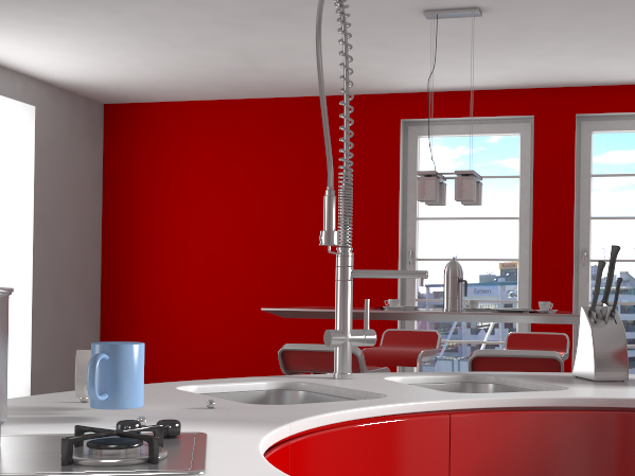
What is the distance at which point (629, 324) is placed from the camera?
21.6 ft

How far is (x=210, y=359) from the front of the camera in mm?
7500

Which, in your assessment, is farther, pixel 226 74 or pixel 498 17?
pixel 226 74

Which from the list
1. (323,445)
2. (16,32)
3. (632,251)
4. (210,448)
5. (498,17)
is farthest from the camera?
(632,251)

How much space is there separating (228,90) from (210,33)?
1.58m

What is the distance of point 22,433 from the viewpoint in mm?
1348

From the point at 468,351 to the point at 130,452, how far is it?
604 centimetres

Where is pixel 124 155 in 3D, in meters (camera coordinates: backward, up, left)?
(-7.85, 0.66, 1.55)

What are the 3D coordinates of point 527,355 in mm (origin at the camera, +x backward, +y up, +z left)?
(-3819, -487, -868)

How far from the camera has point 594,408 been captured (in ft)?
6.11

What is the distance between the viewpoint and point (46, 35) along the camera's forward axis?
588cm

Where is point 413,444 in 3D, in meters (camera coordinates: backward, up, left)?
(-1.74, -0.39, -0.18)

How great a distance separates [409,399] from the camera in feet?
5.89

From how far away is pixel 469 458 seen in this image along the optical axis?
5.91 feet

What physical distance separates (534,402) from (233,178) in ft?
19.2

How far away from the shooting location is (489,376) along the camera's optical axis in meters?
2.35

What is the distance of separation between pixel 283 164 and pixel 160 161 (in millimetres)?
1051

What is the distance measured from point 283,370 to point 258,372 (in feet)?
10.4

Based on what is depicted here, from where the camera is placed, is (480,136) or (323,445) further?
(480,136)

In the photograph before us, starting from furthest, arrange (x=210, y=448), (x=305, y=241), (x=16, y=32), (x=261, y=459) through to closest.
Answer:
(x=305, y=241)
(x=16, y=32)
(x=210, y=448)
(x=261, y=459)

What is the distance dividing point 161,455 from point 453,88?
608 centimetres

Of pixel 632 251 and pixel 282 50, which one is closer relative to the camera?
pixel 282 50

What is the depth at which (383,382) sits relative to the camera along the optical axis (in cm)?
214
